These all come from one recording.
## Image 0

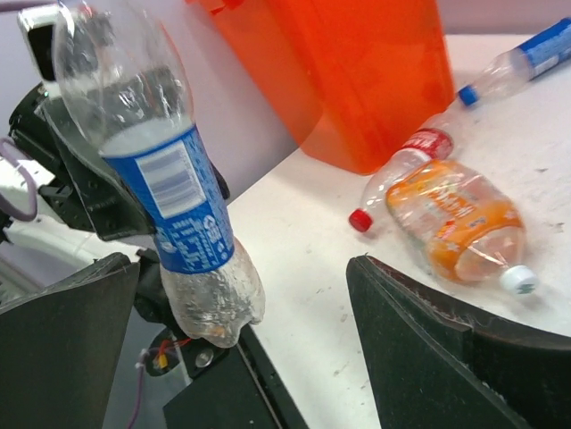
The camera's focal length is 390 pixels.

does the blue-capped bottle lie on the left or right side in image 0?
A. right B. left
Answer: A
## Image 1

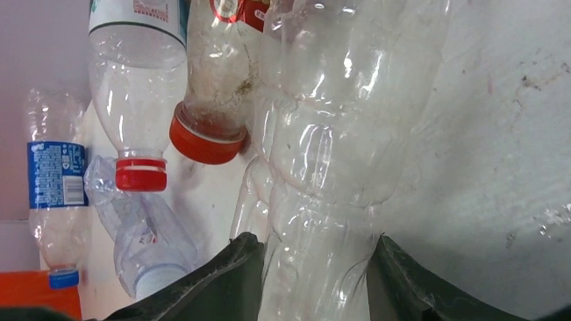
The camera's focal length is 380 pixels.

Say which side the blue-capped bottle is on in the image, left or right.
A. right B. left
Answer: B
